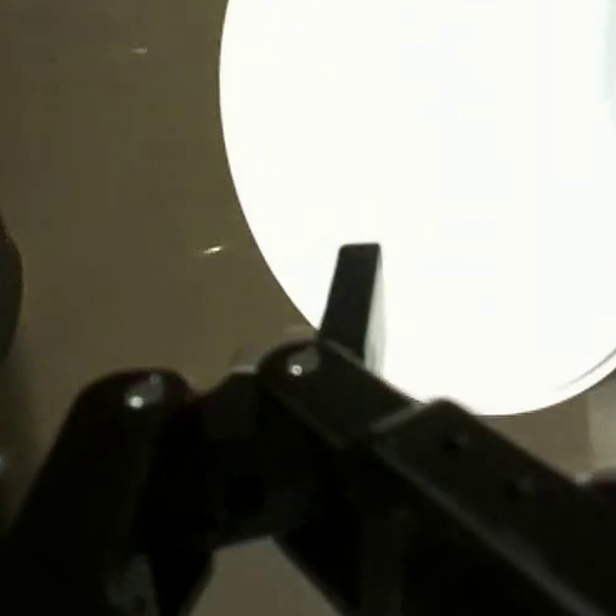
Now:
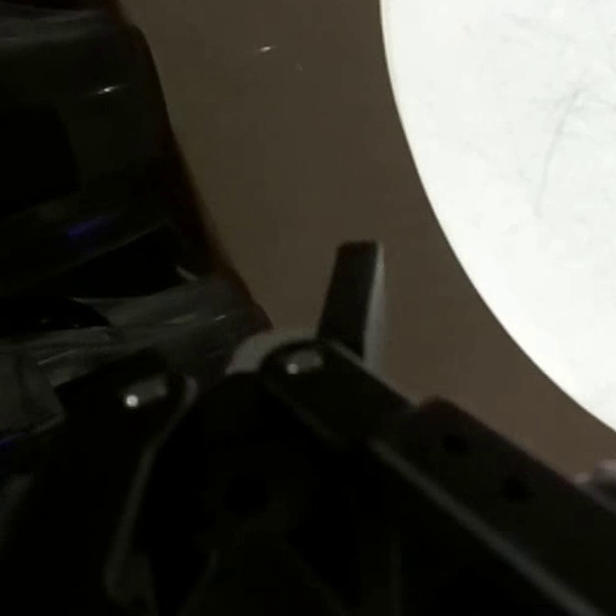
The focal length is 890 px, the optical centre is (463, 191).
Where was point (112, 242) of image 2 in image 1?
out of view
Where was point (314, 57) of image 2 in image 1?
[151, 30]
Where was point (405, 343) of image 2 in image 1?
[174, 298]
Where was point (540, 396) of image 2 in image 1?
hidden
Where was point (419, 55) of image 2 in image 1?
[280, 68]
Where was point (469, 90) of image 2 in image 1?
[317, 107]
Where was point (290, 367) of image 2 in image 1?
on the gripper
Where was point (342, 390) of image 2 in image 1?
on the gripper
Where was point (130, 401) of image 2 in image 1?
on the gripper
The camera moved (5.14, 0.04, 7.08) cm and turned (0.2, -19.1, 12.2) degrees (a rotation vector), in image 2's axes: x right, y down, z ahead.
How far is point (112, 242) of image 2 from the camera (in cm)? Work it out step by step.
In image 1: out of view, so can't triangulate
Depth by eye: about 57.9 cm
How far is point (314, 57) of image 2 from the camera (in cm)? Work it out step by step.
In image 1: (151, 30)
Lens distortion: small
With the camera's turn undone = (151, 30) rotated by (-0.2, 19.1, -12.2) degrees = (433, 78)
Shift in x = 433 - 314 = 119 px
Pixels from centre = 433 - 463 = -30 px
Depth = (focal length * move right - pixels from centre * move ahead) / shift = (890 * 5.14 - (-30) * 7.08) / 119 = (4574.6 - (-212.4)) / 119 = 4787 / 119 = 40.2 cm
